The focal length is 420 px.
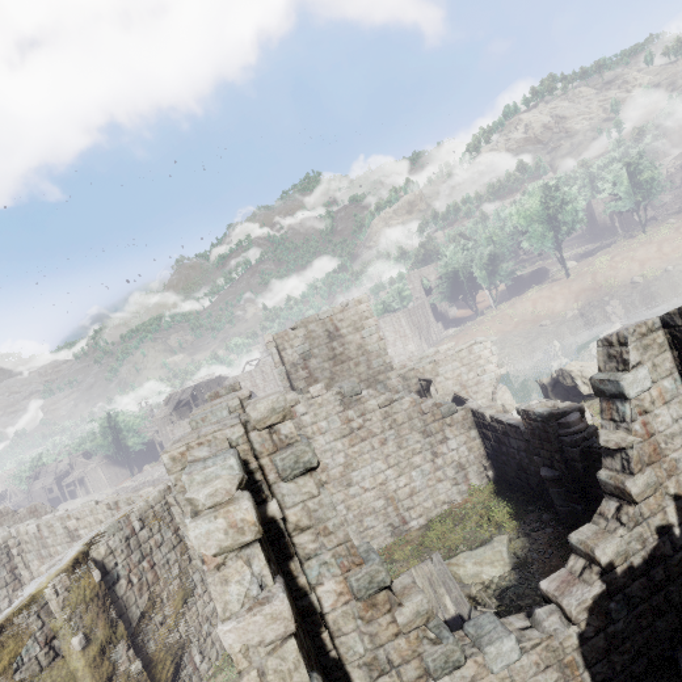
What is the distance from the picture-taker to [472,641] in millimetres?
7740

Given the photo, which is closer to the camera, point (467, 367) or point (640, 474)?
point (640, 474)

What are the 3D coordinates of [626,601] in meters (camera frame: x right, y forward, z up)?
(5.55, 8.24, -5.12)

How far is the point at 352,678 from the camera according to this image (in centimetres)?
688

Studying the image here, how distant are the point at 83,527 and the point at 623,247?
61.1 metres

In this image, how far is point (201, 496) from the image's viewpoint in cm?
497

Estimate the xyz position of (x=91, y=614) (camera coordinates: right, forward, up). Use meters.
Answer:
(-6.66, 10.56, -7.30)

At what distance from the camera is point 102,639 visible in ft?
34.7

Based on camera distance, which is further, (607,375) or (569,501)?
(569,501)

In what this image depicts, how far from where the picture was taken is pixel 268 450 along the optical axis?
271 inches

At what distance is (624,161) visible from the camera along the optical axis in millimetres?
54398

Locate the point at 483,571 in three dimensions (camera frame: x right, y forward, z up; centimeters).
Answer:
(433, 1277, -710)

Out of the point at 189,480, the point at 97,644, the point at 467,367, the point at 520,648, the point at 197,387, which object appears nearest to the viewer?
the point at 189,480

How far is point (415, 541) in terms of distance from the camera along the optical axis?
52.9 feet

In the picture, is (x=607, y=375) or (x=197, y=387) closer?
(x=607, y=375)

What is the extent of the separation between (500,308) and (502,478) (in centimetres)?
4384

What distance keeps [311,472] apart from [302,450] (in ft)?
1.42

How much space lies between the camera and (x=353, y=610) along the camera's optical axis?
22.9 ft

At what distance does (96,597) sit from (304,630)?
26.8ft

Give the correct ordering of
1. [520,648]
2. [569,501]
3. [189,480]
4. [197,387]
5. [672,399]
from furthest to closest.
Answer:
[197,387] → [569,501] → [672,399] → [520,648] → [189,480]

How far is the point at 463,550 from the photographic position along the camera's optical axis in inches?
563

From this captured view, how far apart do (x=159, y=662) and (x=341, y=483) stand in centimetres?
812

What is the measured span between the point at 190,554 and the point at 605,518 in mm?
13092
